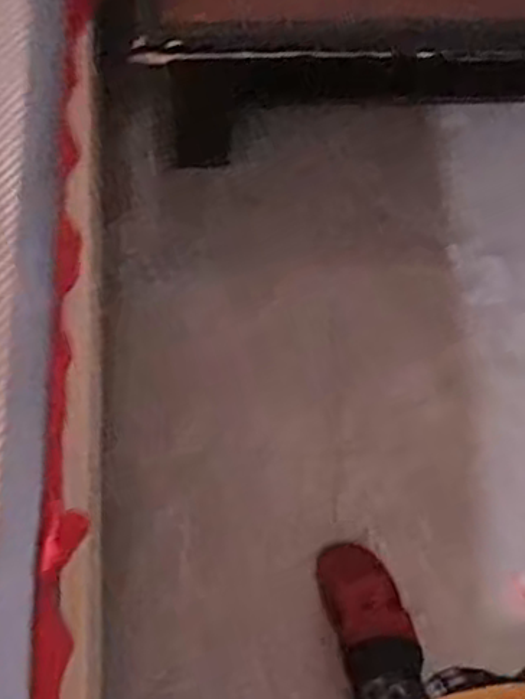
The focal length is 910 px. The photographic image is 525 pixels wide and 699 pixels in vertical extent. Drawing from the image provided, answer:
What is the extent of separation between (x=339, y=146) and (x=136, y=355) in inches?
18.43

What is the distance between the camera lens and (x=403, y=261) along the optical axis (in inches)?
56.79

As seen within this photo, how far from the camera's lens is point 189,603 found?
1.259 metres

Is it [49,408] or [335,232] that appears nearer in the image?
[49,408]

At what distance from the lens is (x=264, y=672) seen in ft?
4.161

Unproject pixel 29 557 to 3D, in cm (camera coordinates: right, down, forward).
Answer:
(-20.9, 18.5, 84.1)

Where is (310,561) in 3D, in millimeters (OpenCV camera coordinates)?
(71, 306, 1348)

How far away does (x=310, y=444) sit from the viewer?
4.587ft

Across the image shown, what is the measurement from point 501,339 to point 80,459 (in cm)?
71.6

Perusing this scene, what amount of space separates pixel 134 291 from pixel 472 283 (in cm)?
53.3

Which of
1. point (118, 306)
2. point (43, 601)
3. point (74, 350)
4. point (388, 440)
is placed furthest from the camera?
point (388, 440)

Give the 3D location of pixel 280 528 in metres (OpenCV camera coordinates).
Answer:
(0.027, 0.260, 1.356)

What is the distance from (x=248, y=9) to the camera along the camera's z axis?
1.338 meters

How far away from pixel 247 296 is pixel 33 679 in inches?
27.36

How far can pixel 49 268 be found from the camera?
92.7 centimetres

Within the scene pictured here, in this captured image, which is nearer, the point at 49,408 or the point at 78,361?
the point at 49,408

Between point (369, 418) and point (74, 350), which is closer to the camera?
point (74, 350)

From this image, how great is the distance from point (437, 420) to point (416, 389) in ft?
0.187

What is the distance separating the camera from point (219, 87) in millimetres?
1369

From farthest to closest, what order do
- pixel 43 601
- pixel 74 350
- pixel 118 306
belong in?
1. pixel 118 306
2. pixel 74 350
3. pixel 43 601

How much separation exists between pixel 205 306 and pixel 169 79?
339 millimetres

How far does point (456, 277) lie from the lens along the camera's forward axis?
144.2 cm

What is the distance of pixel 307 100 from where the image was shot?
142.1cm
